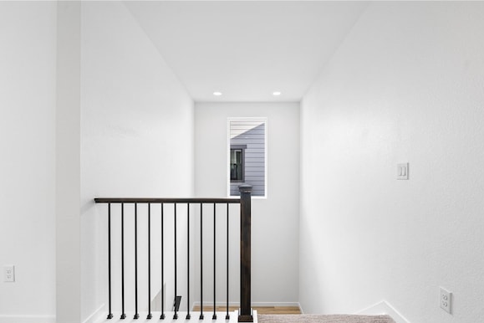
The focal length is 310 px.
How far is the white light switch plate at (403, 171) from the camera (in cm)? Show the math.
Opposite edges: (403, 163), (403, 179)
Actual span ≈ 10.4 cm
Apparent span = 179 - 163 = 16 px
Distance from the camera = focal length × actual span / apparent span = 310 × 10.4 / 16 = 201.5 cm
